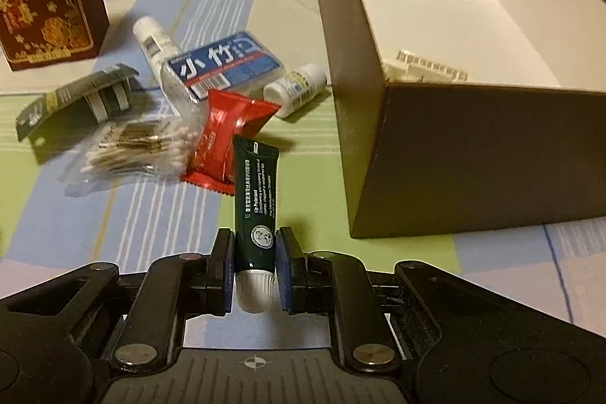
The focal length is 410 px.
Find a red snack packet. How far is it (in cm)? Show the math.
Position in the image: (233, 114)
Endpoints: (216, 191), (244, 96)
Apparent size = √((244 - 216)² + (191 - 96)²) = 99 px
Physical size ≈ 6.6 cm
Distance from the camera = focal length · physical size / apparent size = 410 · 6.6 / 99 = 27.3 cm
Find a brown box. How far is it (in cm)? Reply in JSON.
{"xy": [570, 111], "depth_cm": 15.2}
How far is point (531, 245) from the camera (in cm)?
21.9
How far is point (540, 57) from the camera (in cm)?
35.9
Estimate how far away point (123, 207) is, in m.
0.265
